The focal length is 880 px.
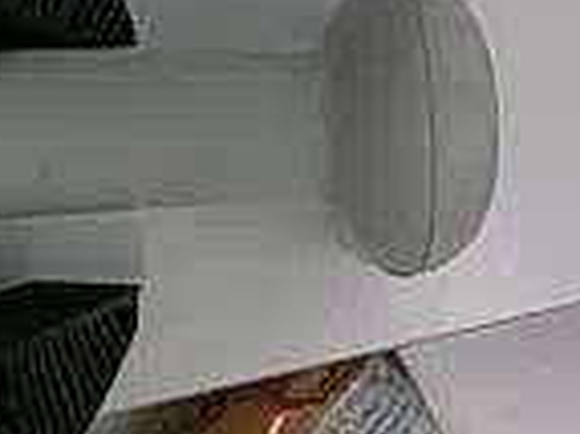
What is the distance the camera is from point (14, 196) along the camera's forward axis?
0.187 m

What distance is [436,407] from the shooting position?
31.8 cm

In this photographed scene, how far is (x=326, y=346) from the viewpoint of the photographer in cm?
24.2

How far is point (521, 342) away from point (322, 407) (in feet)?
0.377

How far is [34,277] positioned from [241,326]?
0.169 ft

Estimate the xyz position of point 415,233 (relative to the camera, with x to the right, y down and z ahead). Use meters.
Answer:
(0.024, 0.003, 0.163)

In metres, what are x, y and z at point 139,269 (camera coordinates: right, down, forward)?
(-0.035, 0.012, 0.218)

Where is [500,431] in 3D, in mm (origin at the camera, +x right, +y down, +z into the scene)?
(81, 82, 334)

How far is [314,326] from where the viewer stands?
240 mm

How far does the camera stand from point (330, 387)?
26.1cm

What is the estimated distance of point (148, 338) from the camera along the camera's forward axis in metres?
0.220

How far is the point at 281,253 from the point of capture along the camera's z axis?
23.5 cm

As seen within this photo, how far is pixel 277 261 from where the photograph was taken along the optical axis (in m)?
0.234

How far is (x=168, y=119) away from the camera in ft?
0.618
